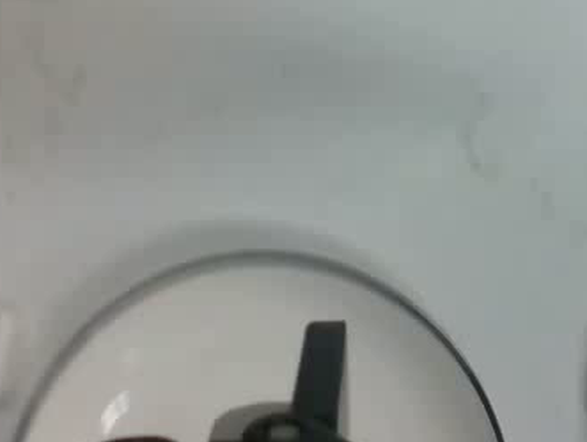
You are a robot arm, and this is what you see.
Q1. How far from the point at (x=320, y=158) is the point at (x=126, y=425) (cm)? Format: JSON
A1. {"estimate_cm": 12.9}

Q2. Estimate the distance from the camera to the plate @ (x=188, y=359). [cm] Format: JSON
A2. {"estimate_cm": 43.2}

